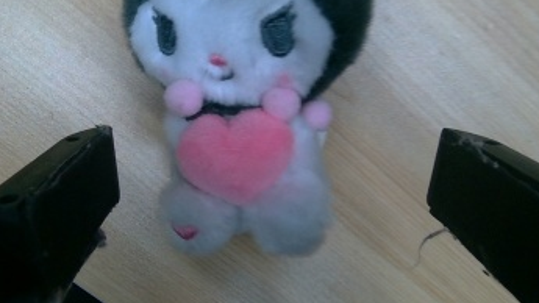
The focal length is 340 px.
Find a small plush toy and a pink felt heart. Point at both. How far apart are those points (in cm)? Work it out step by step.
Small plush toy: at (247, 10), depth ~ 8.4 cm
Pink felt heart: at (235, 150), depth ~ 9.1 cm
Offset across the image ~ 3.5 cm
Depth offset = 9.1 - 8.4 = 0.7 cm
Straight-line distance = sqrt(offset across the image**2 + depth offset**2) = sqrt(3.5**2 + 0.7**2) = 3.6 cm
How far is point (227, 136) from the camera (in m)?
0.091
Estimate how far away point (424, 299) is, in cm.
15.2
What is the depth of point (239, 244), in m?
0.144
